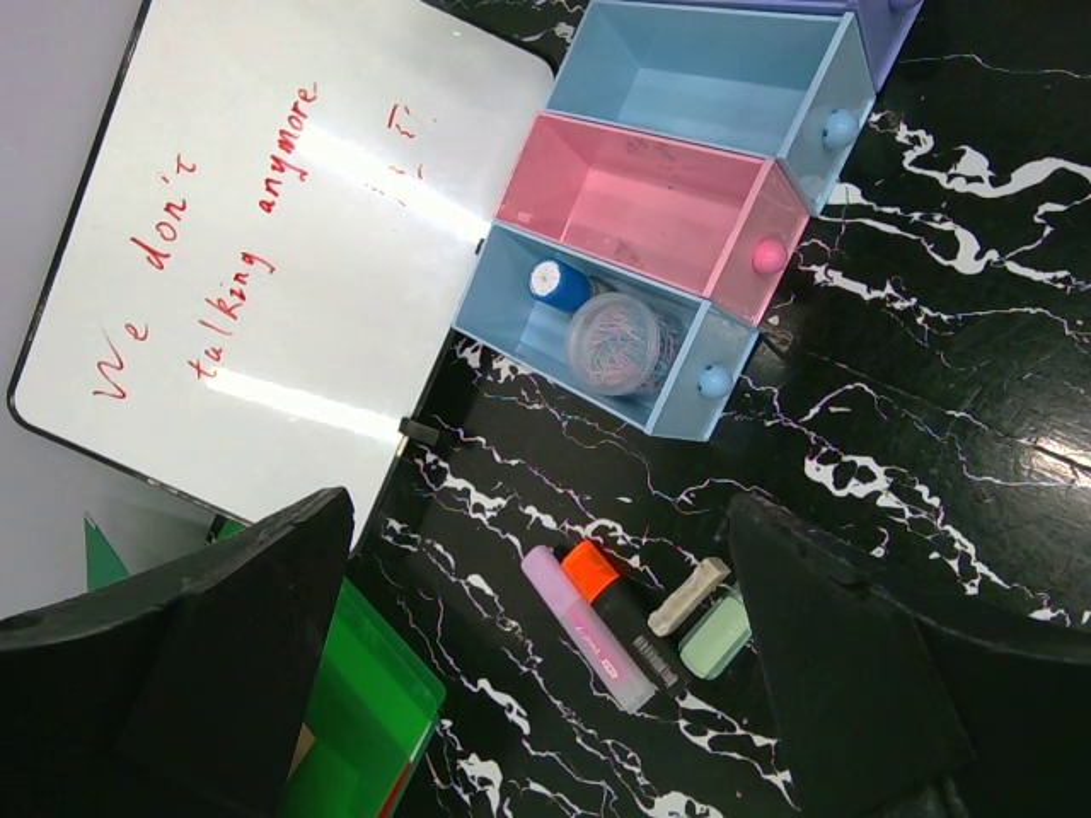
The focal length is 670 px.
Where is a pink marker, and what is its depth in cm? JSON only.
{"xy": [631, 689], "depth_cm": 39.4}
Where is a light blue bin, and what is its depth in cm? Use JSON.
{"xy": [756, 84], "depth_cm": 41.1}
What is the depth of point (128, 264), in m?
0.496
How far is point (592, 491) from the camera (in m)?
0.443
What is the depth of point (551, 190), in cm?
45.4
